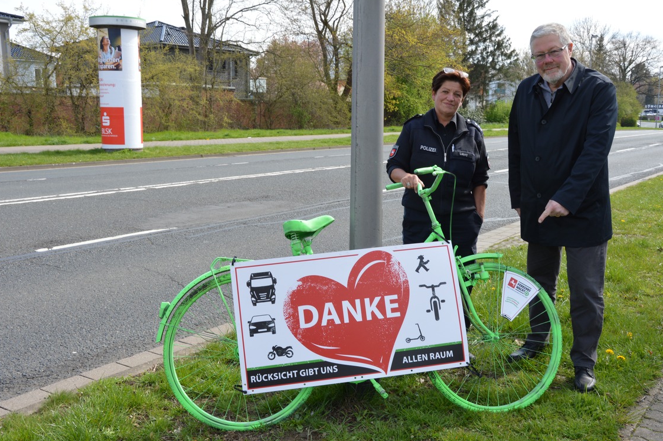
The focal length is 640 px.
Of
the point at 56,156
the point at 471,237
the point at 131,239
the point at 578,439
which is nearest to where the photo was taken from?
the point at 578,439

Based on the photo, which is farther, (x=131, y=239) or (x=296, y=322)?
(x=131, y=239)

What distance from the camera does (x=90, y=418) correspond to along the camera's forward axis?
3120mm

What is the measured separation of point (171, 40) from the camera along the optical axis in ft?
163

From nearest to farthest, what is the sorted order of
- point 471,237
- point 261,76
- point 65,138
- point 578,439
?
point 578,439 → point 471,237 → point 65,138 → point 261,76

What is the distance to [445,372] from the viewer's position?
3691 millimetres

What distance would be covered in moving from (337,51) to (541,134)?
3643cm

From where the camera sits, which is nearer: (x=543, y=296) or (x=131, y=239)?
(x=543, y=296)

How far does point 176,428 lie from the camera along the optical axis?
3179mm

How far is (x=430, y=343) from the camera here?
10.7ft

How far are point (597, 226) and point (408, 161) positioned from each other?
1.12 m

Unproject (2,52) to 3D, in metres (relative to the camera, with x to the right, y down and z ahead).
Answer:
(-13.93, -7.13, 27.07)

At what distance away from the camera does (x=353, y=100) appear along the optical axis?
11.6 ft

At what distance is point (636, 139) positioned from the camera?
124 feet

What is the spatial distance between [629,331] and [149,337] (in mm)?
3408

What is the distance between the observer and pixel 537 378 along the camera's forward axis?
3535mm

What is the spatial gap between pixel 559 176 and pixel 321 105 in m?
34.3

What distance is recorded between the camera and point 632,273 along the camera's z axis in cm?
585

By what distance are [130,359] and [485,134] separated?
35150mm

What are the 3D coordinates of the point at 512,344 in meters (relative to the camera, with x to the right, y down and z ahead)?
(1.05, 0.72, 3.71)

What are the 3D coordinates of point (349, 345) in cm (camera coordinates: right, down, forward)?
(9, 62, 317)

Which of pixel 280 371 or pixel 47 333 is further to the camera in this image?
pixel 47 333

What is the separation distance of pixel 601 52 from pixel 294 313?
283ft
